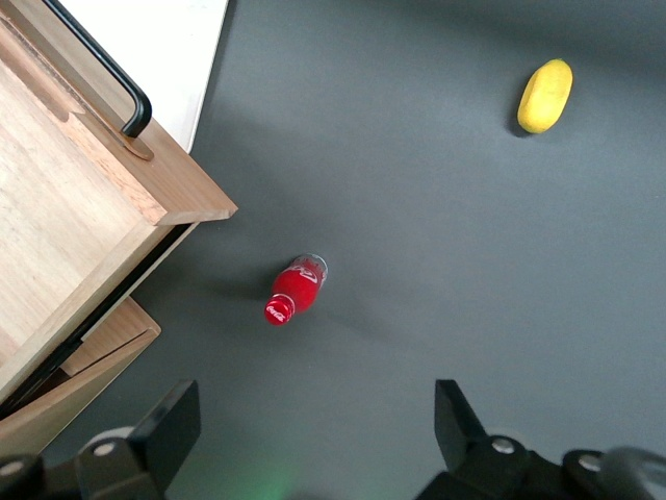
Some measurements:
red bottle (x, y): (295, 292)
